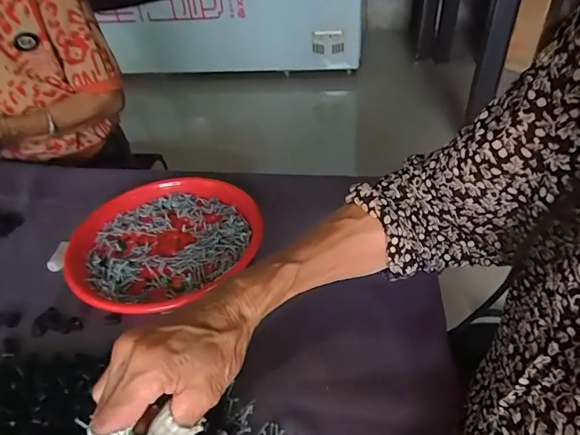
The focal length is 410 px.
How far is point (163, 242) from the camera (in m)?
0.505
